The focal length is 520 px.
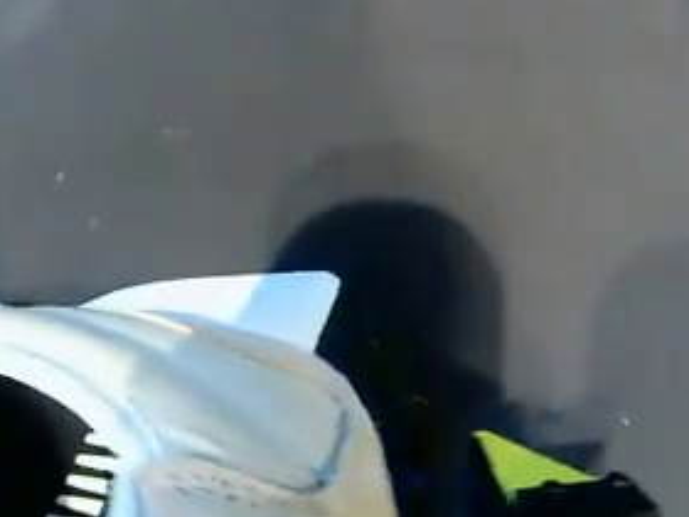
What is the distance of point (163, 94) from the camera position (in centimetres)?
15.3

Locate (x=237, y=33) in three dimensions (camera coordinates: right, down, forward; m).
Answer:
(-0.035, -0.071, 0.151)

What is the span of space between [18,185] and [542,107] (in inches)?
7.01

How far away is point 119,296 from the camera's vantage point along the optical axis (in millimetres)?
147

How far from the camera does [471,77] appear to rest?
0.475ft

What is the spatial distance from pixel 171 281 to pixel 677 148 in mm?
161

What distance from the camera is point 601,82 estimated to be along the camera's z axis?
0.141 meters

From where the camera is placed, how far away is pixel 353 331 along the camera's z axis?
0.481 ft

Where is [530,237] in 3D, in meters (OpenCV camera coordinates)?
(0.053, -0.006, 0.143)

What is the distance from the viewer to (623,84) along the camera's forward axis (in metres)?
0.140

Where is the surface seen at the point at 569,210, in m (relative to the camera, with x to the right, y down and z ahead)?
(0.066, -0.014, 0.142)

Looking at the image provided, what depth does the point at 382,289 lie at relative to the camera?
146 mm

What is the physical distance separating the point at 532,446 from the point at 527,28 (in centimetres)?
12.9

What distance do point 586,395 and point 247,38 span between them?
0.152 metres

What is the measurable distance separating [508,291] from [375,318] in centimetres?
3.9

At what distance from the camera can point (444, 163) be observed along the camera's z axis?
145mm

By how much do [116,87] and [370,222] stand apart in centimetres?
9.6

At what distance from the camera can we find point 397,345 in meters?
0.146
